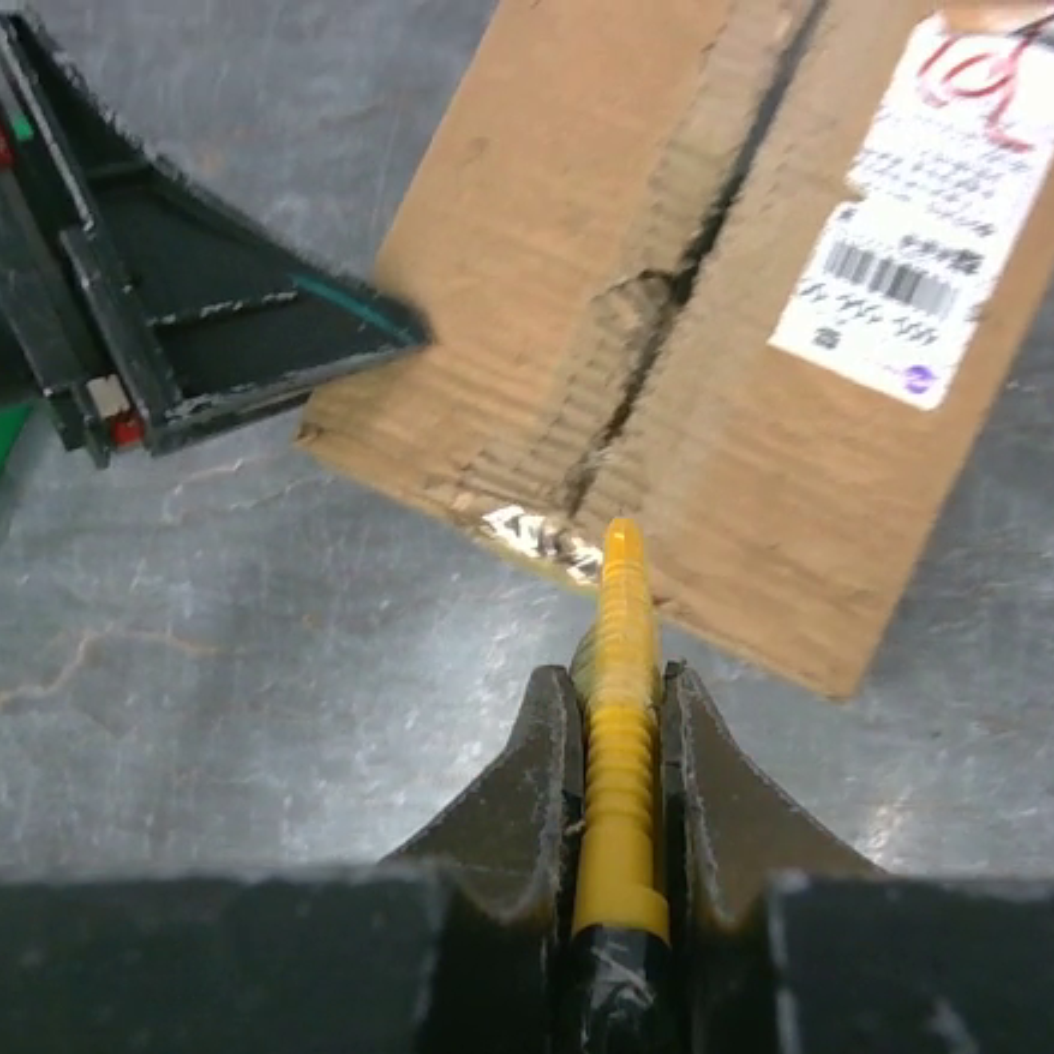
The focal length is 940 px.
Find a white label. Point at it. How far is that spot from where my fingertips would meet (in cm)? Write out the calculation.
Where the fingertips would meet: at (625, 693), depth ≈ 14.9 cm
White label: at (975, 109), depth ≈ 26.7 cm
Forward = object depth − fingertip depth = 26.7 − 14.9 = 11.8 cm
Right of the fingertips ≈ 9.9 cm
Down from the fingertips ≈ -15.3 cm
Total distance = √(forward² + right² + down²) = √(11.8² + 9.9² + (-15.3)²) = 21.7 cm
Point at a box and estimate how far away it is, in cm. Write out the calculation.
Pixel: (726, 250)
Edges: (454, 100), (1009, 358)
Apparent size = √((1009 − 454)² + (358 − 100)²) = 612 px
Real size ≈ 18.5 cm
Distance = focal length × real size / apparent size = 940 × 18.5 / 612 = 28.4 cm
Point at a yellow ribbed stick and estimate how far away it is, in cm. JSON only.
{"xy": [620, 894], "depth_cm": 8.9}
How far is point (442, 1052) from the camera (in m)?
0.046
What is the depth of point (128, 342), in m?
0.225
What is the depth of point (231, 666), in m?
0.484
